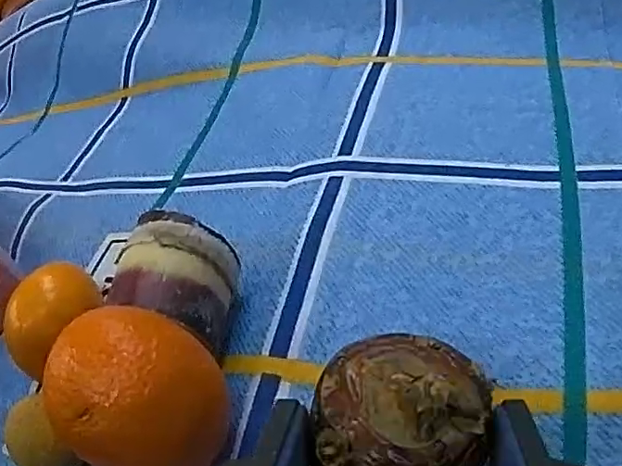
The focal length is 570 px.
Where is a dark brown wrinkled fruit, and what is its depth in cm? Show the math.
Position in the image: (401, 407)
Edges: (312, 414), (490, 427)
Size in the image = sqrt((490 - 312)^2 + (427 - 414)^2) = 178 px
Physical size ≈ 3.6 cm
Depth = focal length * physical size / size in the image = 570 * 3.6 / 178 = 11.5 cm
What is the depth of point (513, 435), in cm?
10.4
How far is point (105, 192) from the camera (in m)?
0.230
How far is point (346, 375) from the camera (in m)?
0.117
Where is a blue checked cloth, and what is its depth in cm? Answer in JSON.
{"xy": [391, 156], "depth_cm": 19.7}
